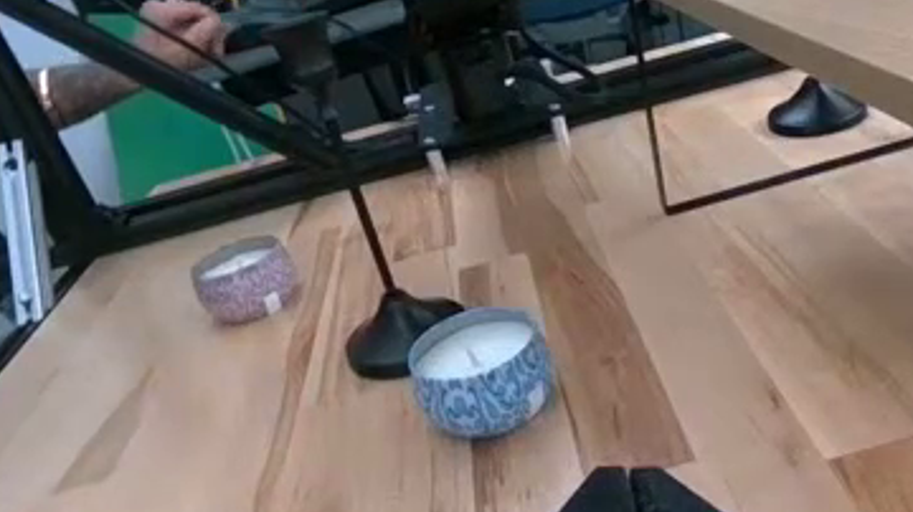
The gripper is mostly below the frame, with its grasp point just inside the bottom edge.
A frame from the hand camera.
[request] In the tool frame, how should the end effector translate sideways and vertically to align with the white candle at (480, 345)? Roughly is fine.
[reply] left 0.05 m, down 0.07 m
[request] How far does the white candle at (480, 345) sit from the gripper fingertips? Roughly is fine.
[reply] 0.26 m
